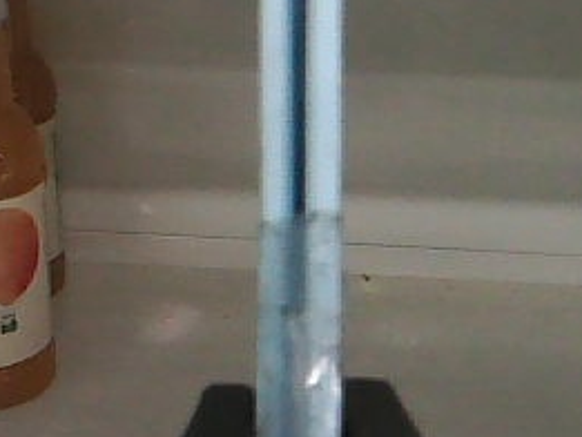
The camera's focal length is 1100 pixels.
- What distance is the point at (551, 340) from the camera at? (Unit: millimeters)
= 587
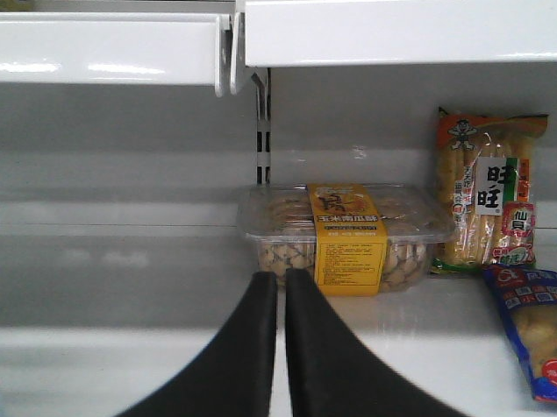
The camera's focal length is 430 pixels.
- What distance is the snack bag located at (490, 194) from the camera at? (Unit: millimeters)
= 528
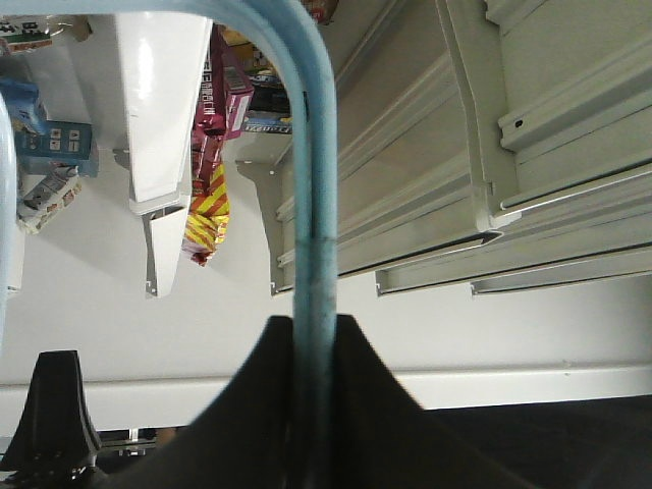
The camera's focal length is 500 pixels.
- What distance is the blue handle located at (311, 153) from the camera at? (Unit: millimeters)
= 96
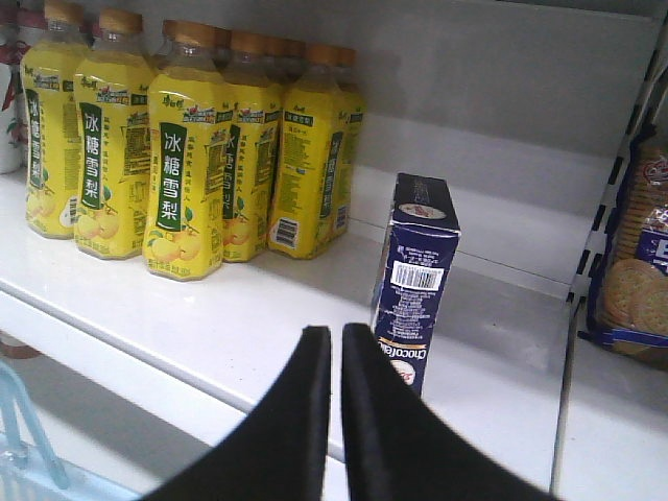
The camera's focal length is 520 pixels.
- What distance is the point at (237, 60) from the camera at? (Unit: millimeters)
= 464
